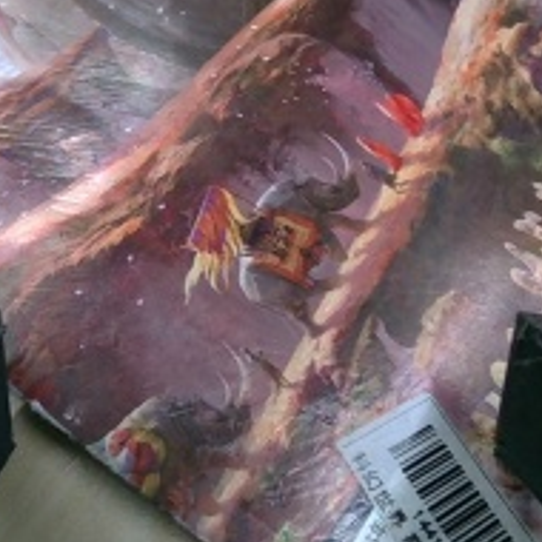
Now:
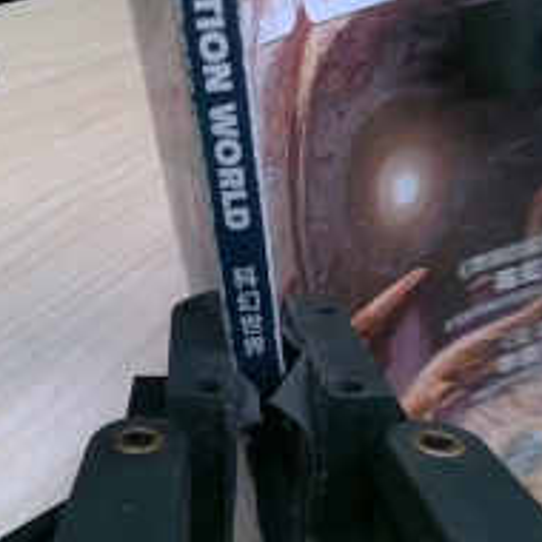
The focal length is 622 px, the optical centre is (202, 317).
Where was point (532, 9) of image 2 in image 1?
moved
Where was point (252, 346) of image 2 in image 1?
moved
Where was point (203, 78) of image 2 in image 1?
moved
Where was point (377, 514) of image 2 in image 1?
on the gripper
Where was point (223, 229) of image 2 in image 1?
moved
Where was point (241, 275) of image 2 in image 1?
moved
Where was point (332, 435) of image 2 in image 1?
on the gripper
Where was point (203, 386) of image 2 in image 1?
on the gripper
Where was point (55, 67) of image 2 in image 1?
out of view
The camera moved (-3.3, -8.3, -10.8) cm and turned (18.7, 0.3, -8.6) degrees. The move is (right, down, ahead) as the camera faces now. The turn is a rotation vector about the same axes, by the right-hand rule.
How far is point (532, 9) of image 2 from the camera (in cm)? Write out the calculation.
Match in image 1: it moved, so can't triangulate
Estimated depth ≈ 14.7 cm
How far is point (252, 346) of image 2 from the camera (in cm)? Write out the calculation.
Match in image 1: it moved, so can't triangulate
Estimated depth ≈ 8.9 cm
